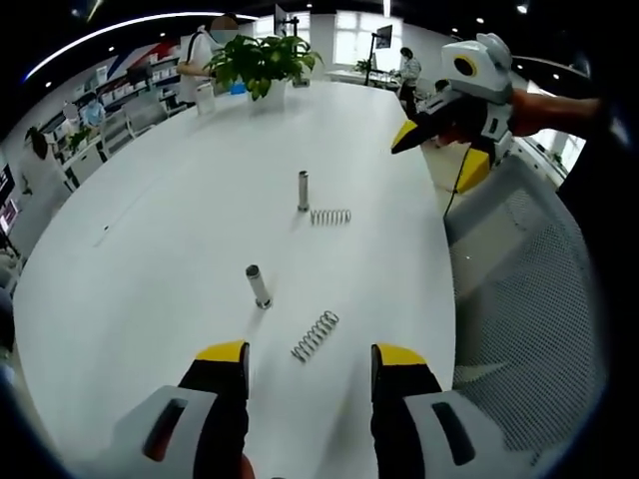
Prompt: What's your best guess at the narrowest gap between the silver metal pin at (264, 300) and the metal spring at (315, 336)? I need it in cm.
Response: 4.5 centimetres.

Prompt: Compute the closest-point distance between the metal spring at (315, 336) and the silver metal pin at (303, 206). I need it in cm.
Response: 14.4 centimetres.

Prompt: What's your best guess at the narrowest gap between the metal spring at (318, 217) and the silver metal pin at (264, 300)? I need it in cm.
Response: 11.8 centimetres.

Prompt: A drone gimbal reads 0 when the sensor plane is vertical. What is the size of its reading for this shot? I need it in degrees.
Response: 49 deg.

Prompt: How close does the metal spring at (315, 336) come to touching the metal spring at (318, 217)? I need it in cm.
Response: 12.0 centimetres.

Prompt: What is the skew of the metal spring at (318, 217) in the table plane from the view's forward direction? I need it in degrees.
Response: 84 deg.

